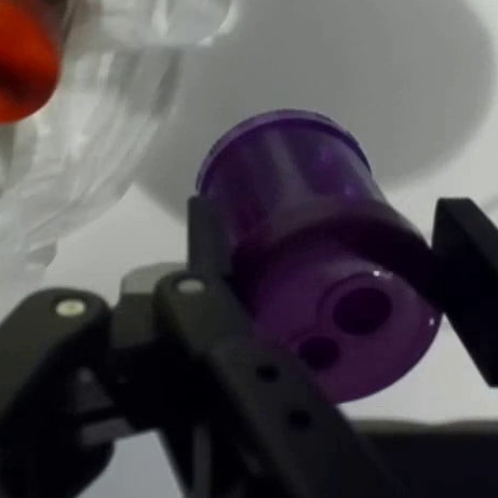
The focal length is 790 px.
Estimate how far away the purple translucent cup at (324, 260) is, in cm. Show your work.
True size ≈ 6.7 cm
Edge pixels: (233, 129), (404, 375)
Apparent size = √((404 - 233)² + (375 - 129)²) = 300 px
Depth = focal length · true size / apparent size = 790 · 6.7 / 300 = 17.6 cm
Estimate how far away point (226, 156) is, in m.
0.187
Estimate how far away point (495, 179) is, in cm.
41.9
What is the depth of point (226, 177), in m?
0.182
